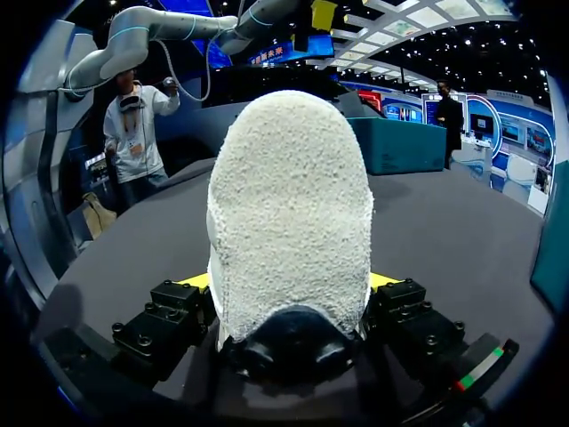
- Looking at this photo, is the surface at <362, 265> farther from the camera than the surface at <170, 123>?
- No
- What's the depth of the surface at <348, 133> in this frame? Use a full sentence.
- The camera depth at the surface at <348, 133> is 0.066 m.
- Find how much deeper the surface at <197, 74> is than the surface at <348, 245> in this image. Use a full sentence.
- The depth of the surface at <197, 74> exceeds that of the surface at <348, 245> by 2.024 m.
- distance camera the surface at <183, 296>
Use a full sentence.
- Relative to the camera, the surface at <183, 296> sits at a depth of 0.066 m.
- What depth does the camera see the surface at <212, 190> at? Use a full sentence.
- The distance between the lens and the surface at <212, 190> is 0.068 m.
